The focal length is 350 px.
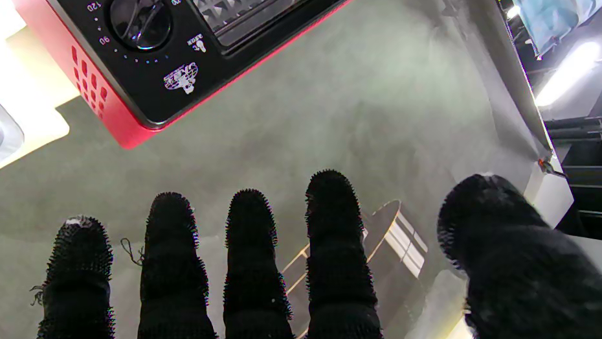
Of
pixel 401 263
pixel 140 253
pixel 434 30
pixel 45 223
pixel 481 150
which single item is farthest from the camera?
pixel 481 150

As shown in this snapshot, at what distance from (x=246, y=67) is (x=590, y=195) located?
4051 mm

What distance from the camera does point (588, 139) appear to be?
337.7 centimetres

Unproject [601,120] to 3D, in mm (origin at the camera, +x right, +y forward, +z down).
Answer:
(2505, 3298, -416)

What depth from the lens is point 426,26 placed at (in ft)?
3.53

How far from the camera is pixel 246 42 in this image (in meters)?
0.25

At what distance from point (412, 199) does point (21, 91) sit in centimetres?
87.4

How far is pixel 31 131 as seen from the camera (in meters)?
0.46

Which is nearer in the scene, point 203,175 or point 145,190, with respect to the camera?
point 145,190

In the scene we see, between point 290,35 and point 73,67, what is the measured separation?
172 mm

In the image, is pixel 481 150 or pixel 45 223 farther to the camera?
pixel 481 150

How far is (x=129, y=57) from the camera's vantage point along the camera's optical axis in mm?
202

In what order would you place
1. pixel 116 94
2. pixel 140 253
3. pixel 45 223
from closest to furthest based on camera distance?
pixel 116 94 < pixel 45 223 < pixel 140 253

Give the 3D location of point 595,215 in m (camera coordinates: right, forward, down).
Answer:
(2.588, 3.462, 0.407)

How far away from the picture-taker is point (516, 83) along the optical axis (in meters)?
1.42

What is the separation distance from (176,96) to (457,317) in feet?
3.20

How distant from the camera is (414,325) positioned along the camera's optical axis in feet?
2.81

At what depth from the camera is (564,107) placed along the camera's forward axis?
131.29 inches

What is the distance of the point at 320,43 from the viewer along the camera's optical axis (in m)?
0.82

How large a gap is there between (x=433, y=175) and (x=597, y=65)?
3663 millimetres

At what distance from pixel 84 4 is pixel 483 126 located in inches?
49.63

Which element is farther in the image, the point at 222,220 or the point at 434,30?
the point at 434,30

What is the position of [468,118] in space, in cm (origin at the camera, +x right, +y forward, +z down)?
(51.9, 118.4, -15.8)
